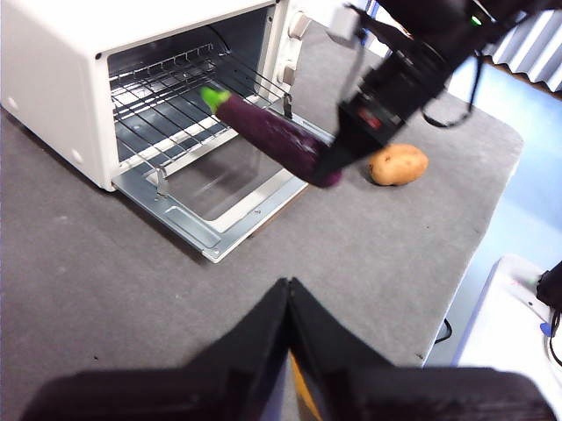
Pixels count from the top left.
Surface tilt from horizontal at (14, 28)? 89°
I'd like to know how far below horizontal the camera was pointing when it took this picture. 47°
